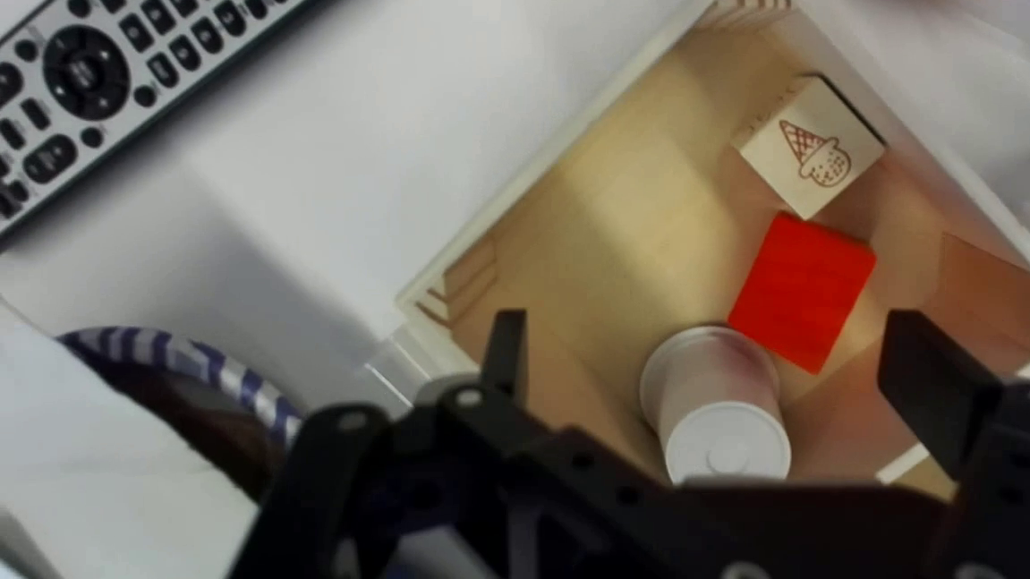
Query: Counting pixel columns from the left edge, does the red block at 812,267 come before the middle column?
Result: no
Query: If a waterline drawn on the image rose steadily from its bottom edge, which of the red block at 812,267 or the white cylinder at 710,378 would it reach first?
Result: the white cylinder
Query: If the red block at 812,267 were shoved to the right across the picture, would it head toward the edge or the middle?
Result: the edge
